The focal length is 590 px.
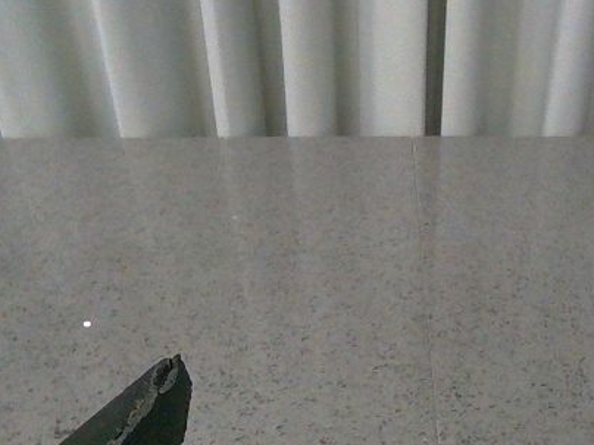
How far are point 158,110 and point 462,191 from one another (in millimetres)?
387

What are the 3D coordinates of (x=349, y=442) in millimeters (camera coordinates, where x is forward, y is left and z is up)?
(287, -26, -110)

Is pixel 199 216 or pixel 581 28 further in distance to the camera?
pixel 581 28

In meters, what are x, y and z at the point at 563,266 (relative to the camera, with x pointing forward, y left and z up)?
(0.408, -0.194, -0.032)

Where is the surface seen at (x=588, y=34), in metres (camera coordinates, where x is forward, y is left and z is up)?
(0.592, -0.308, 0.199)

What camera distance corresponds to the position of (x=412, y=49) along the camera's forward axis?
62.4 centimetres

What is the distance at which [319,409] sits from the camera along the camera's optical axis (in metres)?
0.31

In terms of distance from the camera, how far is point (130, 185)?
0.58 metres

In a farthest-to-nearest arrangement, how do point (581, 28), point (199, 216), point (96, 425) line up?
1. point (581, 28)
2. point (199, 216)
3. point (96, 425)

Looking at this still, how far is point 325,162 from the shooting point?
603 mm

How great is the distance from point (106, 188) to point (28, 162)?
0.420 feet

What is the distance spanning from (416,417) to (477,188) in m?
0.29

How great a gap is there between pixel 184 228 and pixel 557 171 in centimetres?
35.7

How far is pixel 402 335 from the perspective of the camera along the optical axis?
1.165 feet

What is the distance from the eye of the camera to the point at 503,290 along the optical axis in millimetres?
388

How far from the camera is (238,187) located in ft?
1.85

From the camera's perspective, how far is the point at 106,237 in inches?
19.40

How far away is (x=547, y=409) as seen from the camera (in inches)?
11.55

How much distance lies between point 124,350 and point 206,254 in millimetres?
113

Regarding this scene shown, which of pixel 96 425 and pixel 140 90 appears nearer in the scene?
pixel 96 425

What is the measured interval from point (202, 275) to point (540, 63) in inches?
17.44

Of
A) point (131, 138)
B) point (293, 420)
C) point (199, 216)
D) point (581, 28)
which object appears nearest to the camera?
point (293, 420)

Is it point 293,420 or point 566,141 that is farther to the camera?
point 566,141
